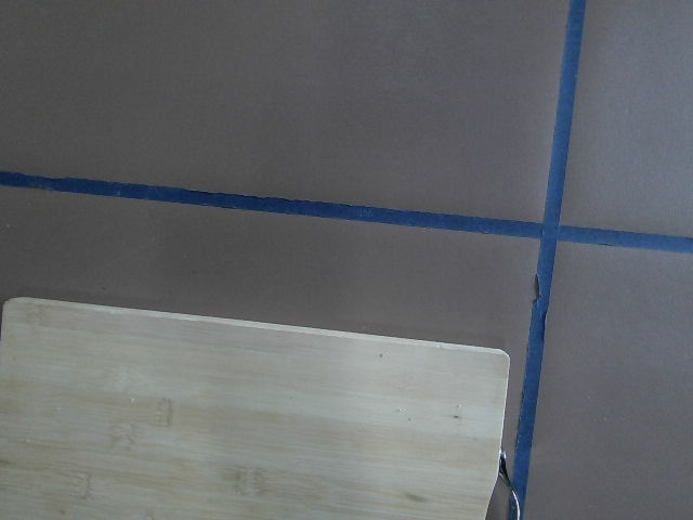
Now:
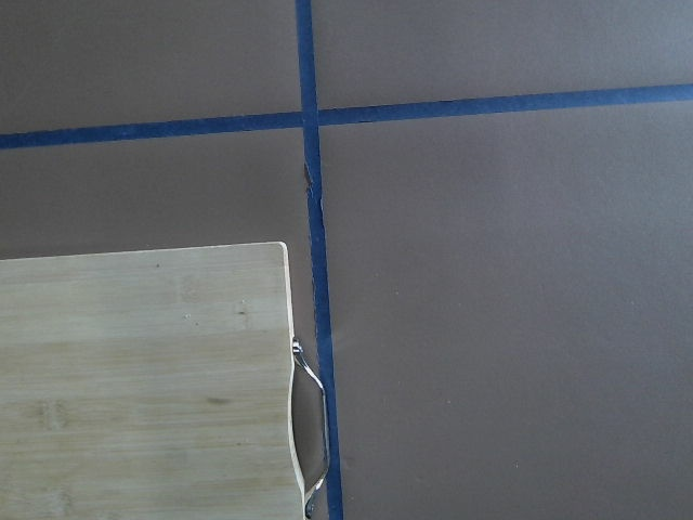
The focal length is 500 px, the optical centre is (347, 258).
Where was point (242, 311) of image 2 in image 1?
[456, 415]
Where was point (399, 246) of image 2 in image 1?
[616, 373]
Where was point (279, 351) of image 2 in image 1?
[487, 461]
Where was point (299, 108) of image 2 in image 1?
[540, 220]
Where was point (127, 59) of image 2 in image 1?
[377, 142]
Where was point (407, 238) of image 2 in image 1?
[626, 367]
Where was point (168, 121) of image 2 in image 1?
[407, 211]
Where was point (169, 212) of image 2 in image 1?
[392, 300]
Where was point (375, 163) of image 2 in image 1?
[607, 287]
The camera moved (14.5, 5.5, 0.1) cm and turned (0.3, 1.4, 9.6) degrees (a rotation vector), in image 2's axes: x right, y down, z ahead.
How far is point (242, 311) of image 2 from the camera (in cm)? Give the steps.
In image 1: (456, 415)
Lens distortion: small
With the camera's turn undone = (456, 415) rotated by (-0.3, -1.4, -9.6) degrees = (468, 398)
Disparity in x = 468 - 242 = 226 px
Pixels from centre = 468 - 347 = 121 px
Depth = (focal length * move right - pixels from centre * move ahead) / disparity = (500 * 14.5 - 121 * 0.1) / 226 = (7250 - 12.1) / 226 = 7237.9 / 226 = 32.0 cm
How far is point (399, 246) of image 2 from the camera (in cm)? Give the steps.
In image 1: (616, 373)
Lens distortion: small
With the camera's turn undone = (616, 373) rotated by (-0.3, -1.4, -9.6) degrees = (616, 329)
Disparity in x = 616 - 399 = 217 px
Pixels from centre = 616 - 347 = 269 px
Depth = (focal length * move right - pixels from centre * move ahead) / disparity = (500 * 14.5 - 269 * 0.1) / 217 = (7250 - 26.9) / 217 = 7223.1 / 217 = 33.3 cm
